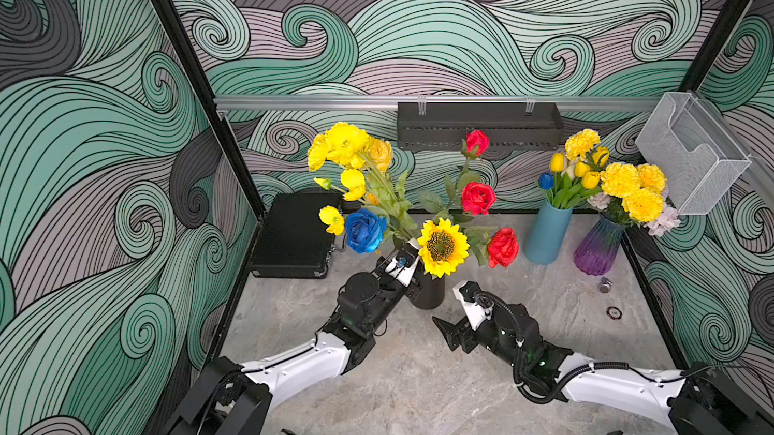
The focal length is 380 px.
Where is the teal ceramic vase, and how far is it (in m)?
(545, 238), 1.041 m
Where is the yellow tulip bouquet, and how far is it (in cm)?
(564, 185), 89.1 cm
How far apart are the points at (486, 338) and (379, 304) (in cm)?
21.8
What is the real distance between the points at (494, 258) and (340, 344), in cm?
32.3
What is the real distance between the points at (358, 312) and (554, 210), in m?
0.585
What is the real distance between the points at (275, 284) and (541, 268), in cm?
76.0
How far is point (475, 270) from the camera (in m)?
1.088
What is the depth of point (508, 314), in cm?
58.4
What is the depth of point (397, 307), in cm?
100.9
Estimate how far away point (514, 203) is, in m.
1.261
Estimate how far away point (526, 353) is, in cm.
63.2
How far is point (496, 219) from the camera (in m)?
1.240
